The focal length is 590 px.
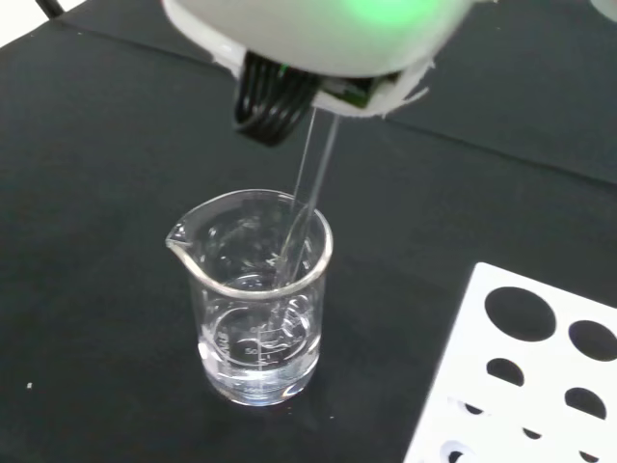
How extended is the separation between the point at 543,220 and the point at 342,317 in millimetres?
170

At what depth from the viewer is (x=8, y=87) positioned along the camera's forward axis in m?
0.504

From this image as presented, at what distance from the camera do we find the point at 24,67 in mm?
527

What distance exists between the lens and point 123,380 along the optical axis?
0.315 meters

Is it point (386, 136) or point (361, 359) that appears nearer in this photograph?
point (361, 359)

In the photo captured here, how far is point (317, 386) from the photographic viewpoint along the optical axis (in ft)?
1.043

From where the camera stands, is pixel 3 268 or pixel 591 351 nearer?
pixel 591 351

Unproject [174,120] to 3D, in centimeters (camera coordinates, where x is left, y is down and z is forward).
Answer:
(11.1, -9.2, 48.2)

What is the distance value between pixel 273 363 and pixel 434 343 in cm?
10.7

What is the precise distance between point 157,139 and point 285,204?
8.69 inches

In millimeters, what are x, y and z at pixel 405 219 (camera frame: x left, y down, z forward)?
(-66, -9, 412)

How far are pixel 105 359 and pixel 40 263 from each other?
0.088 metres

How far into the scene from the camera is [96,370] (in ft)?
1.046

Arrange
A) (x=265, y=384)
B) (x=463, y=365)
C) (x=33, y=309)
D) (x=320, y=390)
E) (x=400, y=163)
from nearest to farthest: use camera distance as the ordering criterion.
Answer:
(x=463, y=365), (x=265, y=384), (x=320, y=390), (x=33, y=309), (x=400, y=163)

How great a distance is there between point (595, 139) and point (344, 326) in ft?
0.947

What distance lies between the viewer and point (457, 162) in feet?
1.509

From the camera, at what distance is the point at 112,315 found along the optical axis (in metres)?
0.344

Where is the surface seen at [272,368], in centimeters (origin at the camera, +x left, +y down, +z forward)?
(1.9, 6.6, 28.4)

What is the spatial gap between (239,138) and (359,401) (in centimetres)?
24.1

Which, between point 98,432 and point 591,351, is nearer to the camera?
point 591,351

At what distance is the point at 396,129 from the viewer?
1.598ft

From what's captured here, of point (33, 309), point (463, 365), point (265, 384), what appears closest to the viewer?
point (463, 365)

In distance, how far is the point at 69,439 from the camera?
0.292 metres
